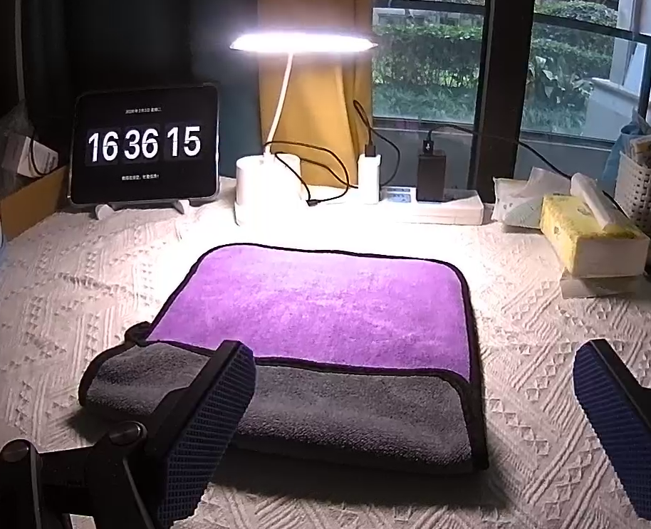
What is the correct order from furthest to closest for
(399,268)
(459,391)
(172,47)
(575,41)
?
(575,41), (172,47), (399,268), (459,391)

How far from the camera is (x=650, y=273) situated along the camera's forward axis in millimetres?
432

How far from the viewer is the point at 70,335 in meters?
0.385

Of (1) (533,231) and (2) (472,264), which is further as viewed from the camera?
(1) (533,231)

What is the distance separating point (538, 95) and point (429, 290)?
233.0 centimetres

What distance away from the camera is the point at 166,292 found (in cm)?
45.7

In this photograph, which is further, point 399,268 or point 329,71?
point 329,71

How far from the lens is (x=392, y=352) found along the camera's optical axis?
366mm

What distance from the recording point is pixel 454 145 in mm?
917

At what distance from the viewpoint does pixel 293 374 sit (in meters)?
0.341

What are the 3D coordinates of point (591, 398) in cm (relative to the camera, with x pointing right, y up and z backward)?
(6.5, -3.6, -9.3)

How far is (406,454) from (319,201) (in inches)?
17.92

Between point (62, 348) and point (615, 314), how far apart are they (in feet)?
1.831

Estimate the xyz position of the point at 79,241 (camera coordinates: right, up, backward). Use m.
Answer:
(-0.348, 0.022, -0.546)

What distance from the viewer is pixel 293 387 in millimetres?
329

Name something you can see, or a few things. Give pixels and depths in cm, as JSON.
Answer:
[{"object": "tissue box", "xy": [595, 239], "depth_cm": 38.6}]

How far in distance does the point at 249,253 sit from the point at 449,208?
0.277 m

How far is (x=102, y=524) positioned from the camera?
5.7 centimetres
